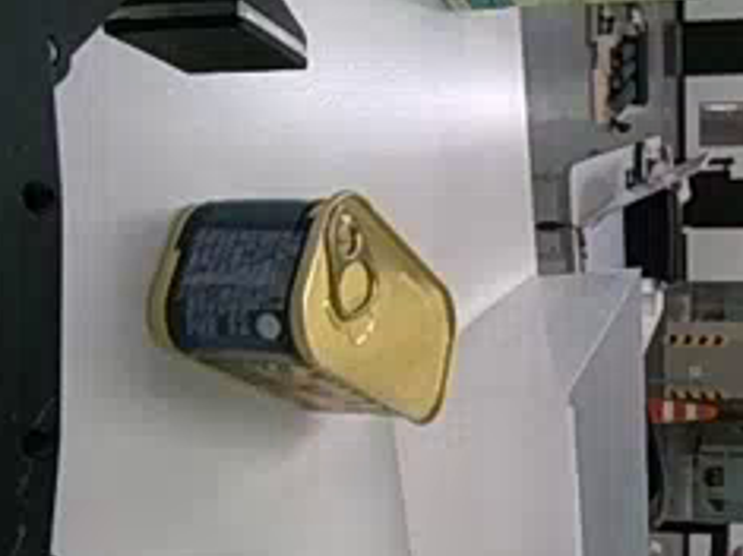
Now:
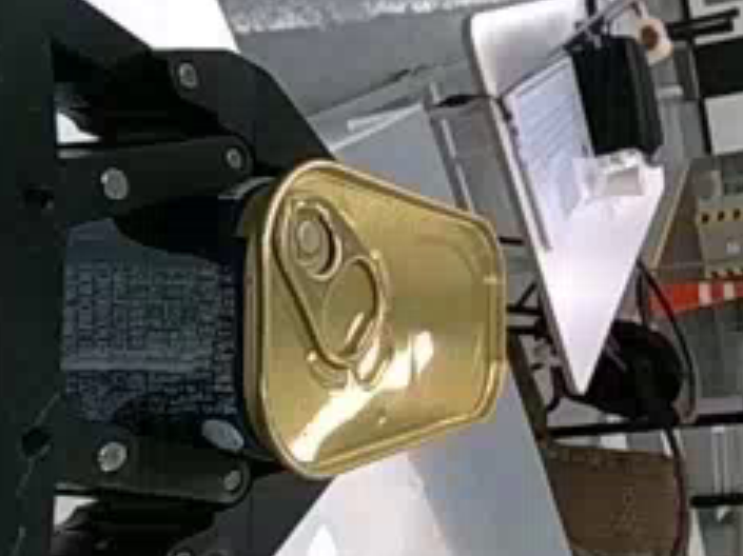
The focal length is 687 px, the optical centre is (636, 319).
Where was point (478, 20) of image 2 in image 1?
[574, 169]
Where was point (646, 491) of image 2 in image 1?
out of view
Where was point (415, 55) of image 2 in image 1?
hidden
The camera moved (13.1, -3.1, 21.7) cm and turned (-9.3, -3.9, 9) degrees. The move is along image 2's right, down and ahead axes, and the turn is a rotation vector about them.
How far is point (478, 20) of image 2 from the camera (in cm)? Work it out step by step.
Same point in image 1: (574, 169)
Lens distortion: small
Without the rotation = (574, 169) rotated by (9.3, 3.9, -9) degrees = (586, 57)
Parallax in x = 586 - 478 = 108 px
Pixels from centre = 586 - 636 = -50 px
Depth = (focal length · move right - pixels from centre · move ahead) / parallax = (687 · 13.1 - (-50) · 21.7) / 108 = (8999.7 - (-1085)) / 108 = 10084.7 / 108 = 93.4 cm
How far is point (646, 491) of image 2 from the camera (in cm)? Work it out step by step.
Same point in image 1: out of view, so can't triangulate
Depth ≈ 160.6 cm
